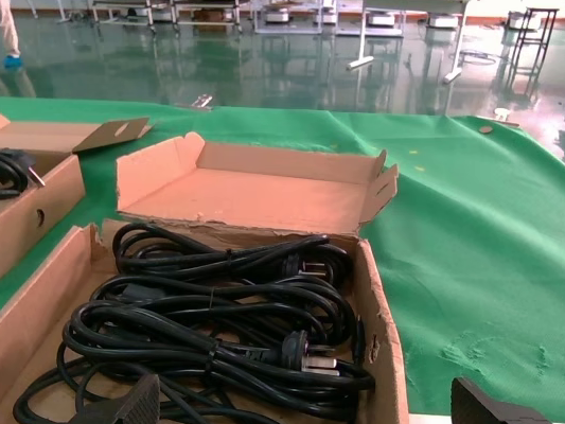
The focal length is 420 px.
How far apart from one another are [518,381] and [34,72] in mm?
3592

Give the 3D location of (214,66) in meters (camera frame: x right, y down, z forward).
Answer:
(-0.528, -1.136, 3.258)

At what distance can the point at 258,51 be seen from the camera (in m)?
3.625

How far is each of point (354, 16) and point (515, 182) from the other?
4209 mm

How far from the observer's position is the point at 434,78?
122.23 inches

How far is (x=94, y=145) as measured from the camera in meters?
0.499

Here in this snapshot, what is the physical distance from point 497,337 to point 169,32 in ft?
14.518

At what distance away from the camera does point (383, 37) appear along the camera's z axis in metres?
4.146

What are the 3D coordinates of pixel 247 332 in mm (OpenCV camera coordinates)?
(-25, 85, 293)

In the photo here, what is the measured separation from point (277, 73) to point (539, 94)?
6.140 feet

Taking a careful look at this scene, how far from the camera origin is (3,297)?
0.343 m

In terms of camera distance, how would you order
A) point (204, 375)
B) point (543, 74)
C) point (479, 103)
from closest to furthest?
1. point (204, 375)
2. point (479, 103)
3. point (543, 74)

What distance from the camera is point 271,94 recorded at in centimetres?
274.3

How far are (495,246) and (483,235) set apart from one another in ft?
0.059

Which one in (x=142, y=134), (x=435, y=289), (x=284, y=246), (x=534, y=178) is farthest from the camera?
(x=142, y=134)

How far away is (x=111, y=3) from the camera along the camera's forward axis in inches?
155.96

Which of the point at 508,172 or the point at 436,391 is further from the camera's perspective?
the point at 508,172

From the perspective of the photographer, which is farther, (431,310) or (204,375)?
(431,310)

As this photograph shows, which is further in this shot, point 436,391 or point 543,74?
point 543,74

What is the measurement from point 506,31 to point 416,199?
15.466 ft

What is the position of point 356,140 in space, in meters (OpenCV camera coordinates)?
(0.108, -0.104, 0.604)

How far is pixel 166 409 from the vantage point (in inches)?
9.31

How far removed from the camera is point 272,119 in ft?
2.227
